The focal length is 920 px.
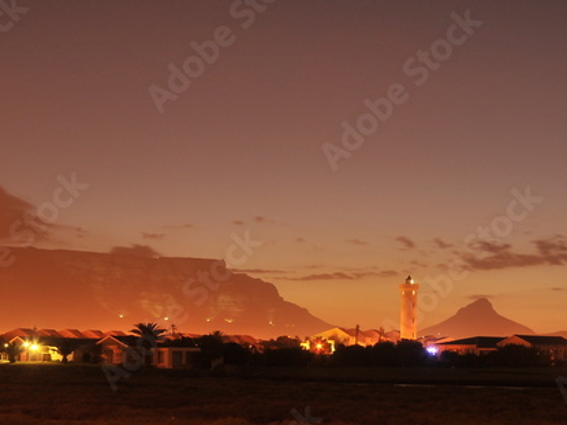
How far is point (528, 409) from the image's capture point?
1417 inches

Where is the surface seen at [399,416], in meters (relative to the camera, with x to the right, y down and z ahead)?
(4.43, 7.77, 34.25)

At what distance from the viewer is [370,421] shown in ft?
109

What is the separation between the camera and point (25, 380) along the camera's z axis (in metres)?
57.0

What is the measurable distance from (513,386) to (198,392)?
18.3 metres

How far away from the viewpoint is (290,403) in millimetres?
39513

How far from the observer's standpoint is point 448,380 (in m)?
56.4

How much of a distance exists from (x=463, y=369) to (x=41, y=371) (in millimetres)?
33153

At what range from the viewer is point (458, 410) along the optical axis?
36.0 meters

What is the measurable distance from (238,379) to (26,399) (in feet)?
55.2

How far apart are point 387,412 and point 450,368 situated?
4057 centimetres

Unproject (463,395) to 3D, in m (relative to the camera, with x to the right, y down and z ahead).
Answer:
(8.51, 8.65, 42.41)

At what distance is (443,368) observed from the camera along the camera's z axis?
244 ft

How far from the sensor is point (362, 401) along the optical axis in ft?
133

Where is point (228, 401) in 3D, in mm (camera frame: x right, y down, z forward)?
(-2473, 8590, 41075)

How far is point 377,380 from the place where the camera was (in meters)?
56.2
